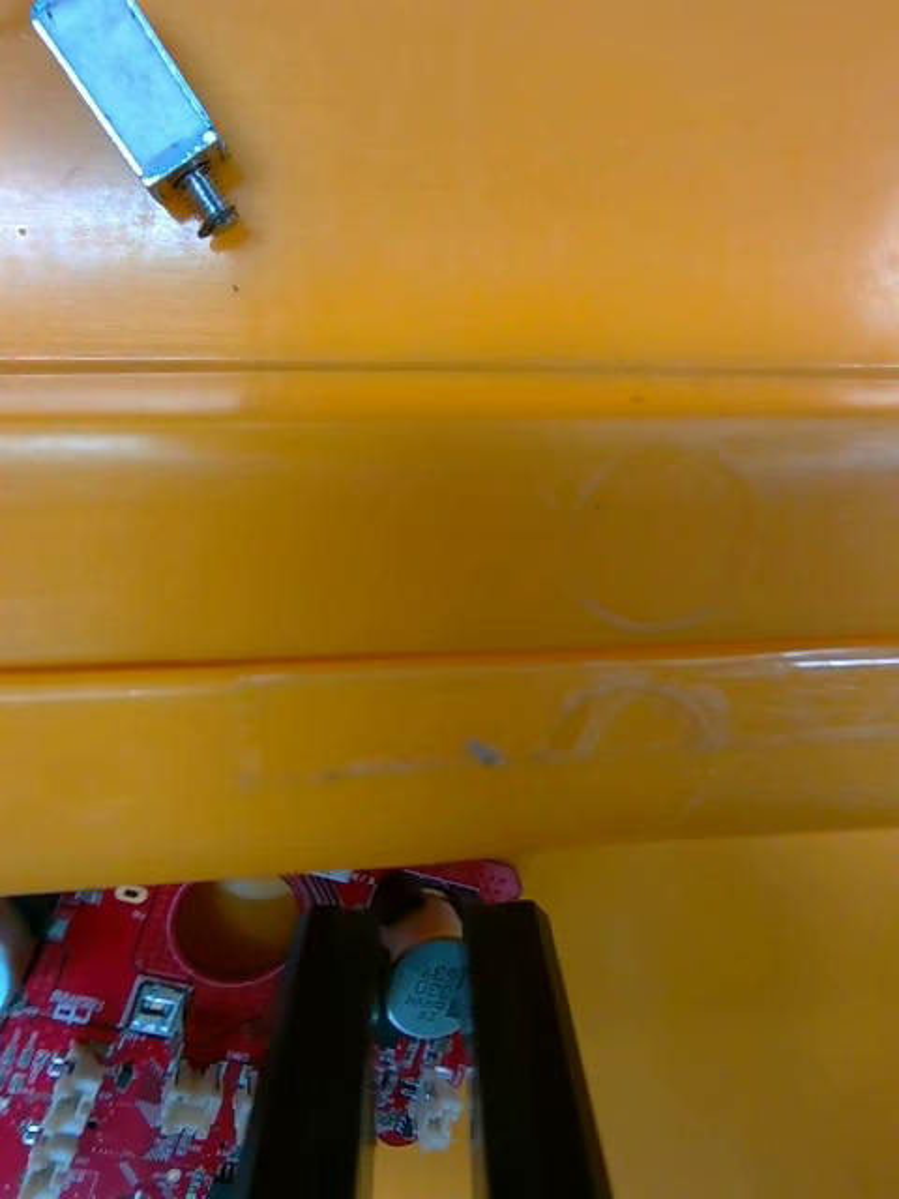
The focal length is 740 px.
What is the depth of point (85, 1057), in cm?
12.1
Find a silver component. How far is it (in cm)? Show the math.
Location: (117, 60)
Edge pixels: (106, 132), (183, 78)
Size in pixels = sqrt((183 - 106)**2 + (132 - 78)**2) = 94 px
True size ~ 1.1 cm
Depth = focal length * true size / size in pixels = 740 * 1.1 / 94 = 8.7 cm
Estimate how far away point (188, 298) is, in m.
0.097
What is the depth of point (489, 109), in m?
0.097
